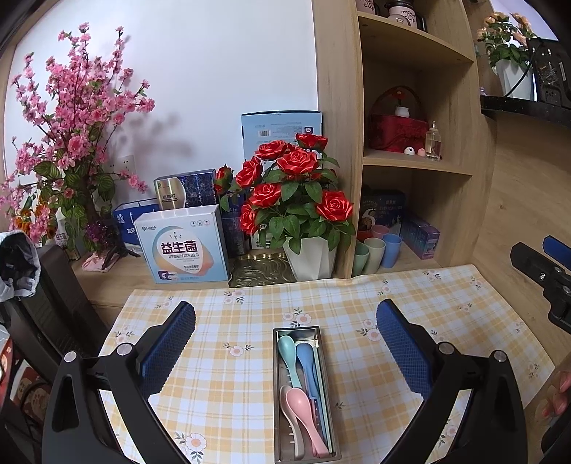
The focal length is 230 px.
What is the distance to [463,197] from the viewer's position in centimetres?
56.1

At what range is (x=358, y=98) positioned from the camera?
1.343ft

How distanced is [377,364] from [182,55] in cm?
113.6

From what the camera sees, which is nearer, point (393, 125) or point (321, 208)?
point (321, 208)

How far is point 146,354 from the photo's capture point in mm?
62

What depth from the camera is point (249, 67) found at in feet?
2.146

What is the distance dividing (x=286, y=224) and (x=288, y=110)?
1.724ft

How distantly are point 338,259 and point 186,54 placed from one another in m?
0.933

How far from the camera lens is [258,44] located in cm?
61.3

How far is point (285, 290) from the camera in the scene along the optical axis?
0.609m

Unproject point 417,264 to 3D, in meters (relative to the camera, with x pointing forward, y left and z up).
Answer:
(0.725, -0.487, -0.116)

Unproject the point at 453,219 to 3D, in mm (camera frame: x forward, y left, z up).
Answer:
(626, -584, 46)

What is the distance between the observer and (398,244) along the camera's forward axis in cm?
66.6

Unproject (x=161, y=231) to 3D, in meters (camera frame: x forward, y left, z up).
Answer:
(0.598, 0.369, 0.003)

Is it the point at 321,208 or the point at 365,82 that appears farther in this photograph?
the point at 365,82

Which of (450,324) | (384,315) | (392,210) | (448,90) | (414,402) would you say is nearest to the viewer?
(384,315)

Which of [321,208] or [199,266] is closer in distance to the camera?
[321,208]

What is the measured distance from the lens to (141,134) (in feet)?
2.353

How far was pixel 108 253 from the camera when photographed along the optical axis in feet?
2.517

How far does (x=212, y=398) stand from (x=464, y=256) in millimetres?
885

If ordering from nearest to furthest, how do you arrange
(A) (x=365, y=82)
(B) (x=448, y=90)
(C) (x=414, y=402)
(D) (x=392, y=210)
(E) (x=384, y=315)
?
(E) (x=384, y=315)
(C) (x=414, y=402)
(B) (x=448, y=90)
(A) (x=365, y=82)
(D) (x=392, y=210)

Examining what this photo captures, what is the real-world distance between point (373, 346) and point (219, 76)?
0.961 metres

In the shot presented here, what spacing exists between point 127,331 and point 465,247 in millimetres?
1097
